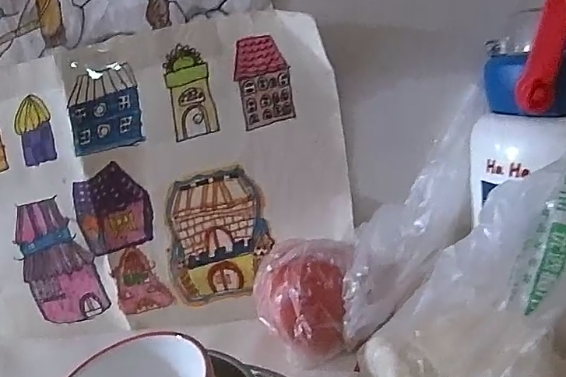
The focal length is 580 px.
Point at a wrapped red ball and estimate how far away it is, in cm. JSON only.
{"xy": [304, 308], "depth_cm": 34.8}
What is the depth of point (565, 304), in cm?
19.2
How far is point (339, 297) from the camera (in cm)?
34.6
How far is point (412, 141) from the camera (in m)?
0.381
